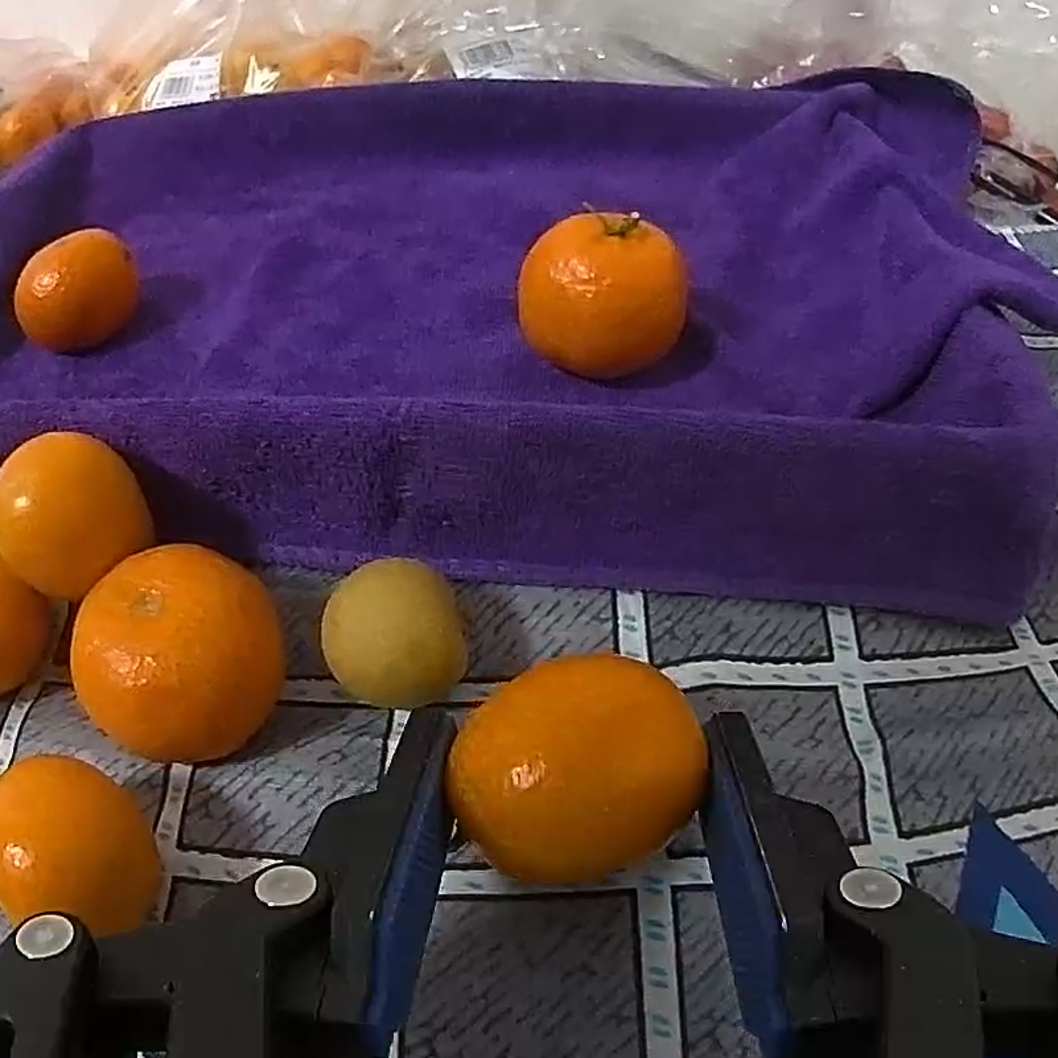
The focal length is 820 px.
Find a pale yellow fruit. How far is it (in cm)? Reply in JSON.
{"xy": [390, 626], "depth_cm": 13.3}
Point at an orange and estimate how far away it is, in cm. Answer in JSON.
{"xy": [580, 762], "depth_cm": 9.8}
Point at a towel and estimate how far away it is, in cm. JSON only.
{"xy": [280, 292], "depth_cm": 23.0}
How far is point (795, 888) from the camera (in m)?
0.078
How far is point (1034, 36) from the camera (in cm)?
31.0
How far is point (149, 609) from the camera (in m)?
0.123
